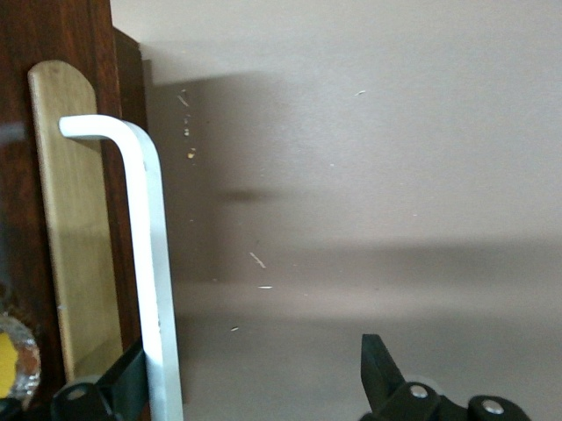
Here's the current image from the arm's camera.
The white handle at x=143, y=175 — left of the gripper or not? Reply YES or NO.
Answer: YES
